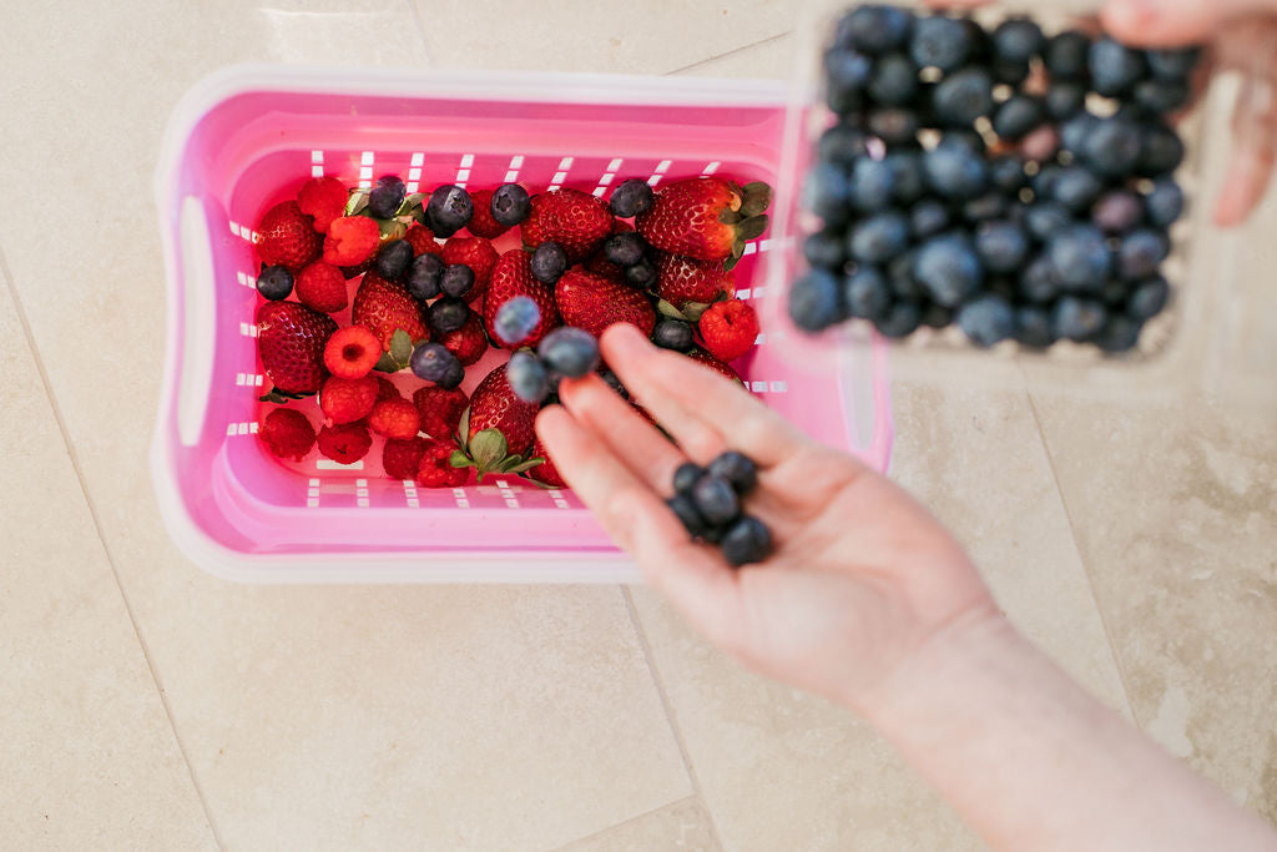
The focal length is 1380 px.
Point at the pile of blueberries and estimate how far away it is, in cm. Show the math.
Location: (722, 508)
Endpoints: (690, 462), (752, 563)
Size in the image = sqrt((752 - 690)**2 + (563 - 462)**2) = 119 px
Physical size ~ 3.6 cm
Distance = focal length * physical size / size in the image = 1380 * 3.6 / 119 = 41.7 cm
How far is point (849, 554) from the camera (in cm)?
41.0
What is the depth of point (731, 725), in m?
0.567
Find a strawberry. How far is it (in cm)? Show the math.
Location: (706, 218)
Endpoints: (635, 225), (766, 208)
Size in the image = sqrt((766 - 635)**2 + (225 - 208)**2) = 132 px
Physical size ~ 5.0 cm
Distance = focal length * physical size / size in the image = 1380 * 5.0 / 132 = 52.3 cm
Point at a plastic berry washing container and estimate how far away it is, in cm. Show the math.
Location: (427, 149)
Endpoints: (161, 404), (775, 174)
Size in the image = sqrt((775 - 161)**2 + (404 - 174)**2) = 656 px
Physical size ~ 22.8 cm
Distance = focal length * physical size / size in the image = 1380 * 22.8 / 656 = 48.0 cm
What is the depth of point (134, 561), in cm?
55.1
